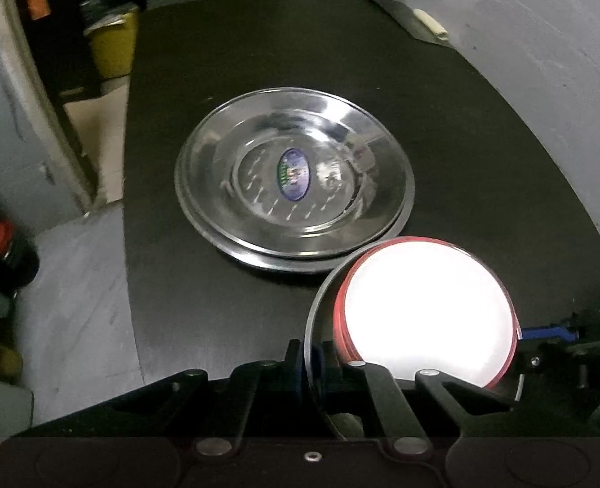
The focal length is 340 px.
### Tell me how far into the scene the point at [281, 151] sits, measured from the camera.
25.4 cm.

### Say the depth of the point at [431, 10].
46.8 cm.

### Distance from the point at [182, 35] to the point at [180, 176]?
29.7 cm.

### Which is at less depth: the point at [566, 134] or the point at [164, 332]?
The point at [164, 332].

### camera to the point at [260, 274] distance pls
21.8 cm.

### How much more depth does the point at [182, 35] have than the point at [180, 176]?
16.0 cm.

